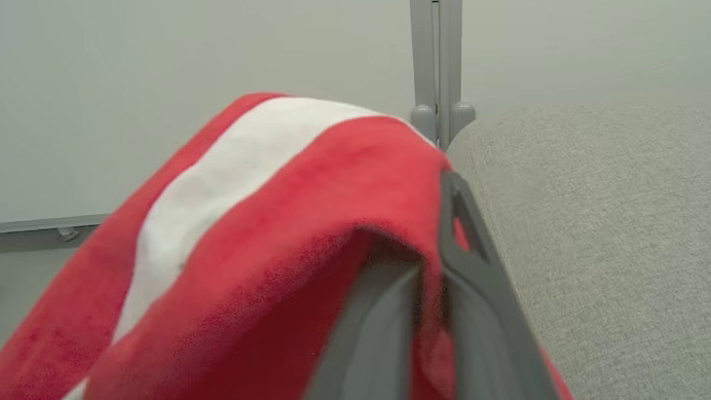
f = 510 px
Work out how far the spot at [26, 242] is from the camera's viewpoint.
Answer:
1.043 meters
Work out how far the spot at [118, 55] is from the camera's viewpoint.
Answer:
0.784 meters
Work out how far the spot at [73, 334] is from the camera's viewpoint.
Answer:
0.138 meters
